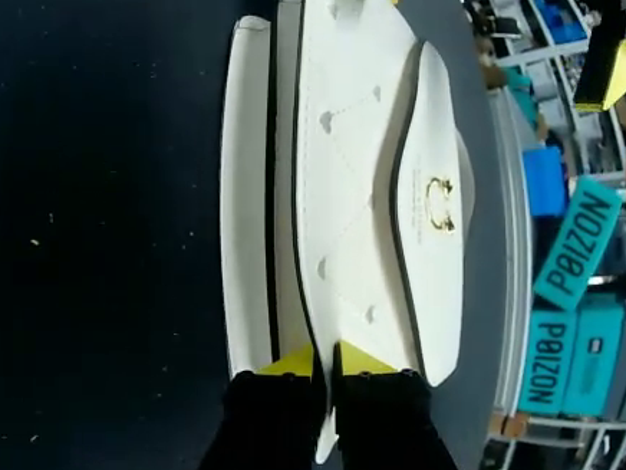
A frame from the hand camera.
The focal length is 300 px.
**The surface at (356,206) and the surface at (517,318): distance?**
0.847 m.

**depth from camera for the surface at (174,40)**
0.102 m.

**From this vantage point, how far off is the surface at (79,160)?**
0.081 m.

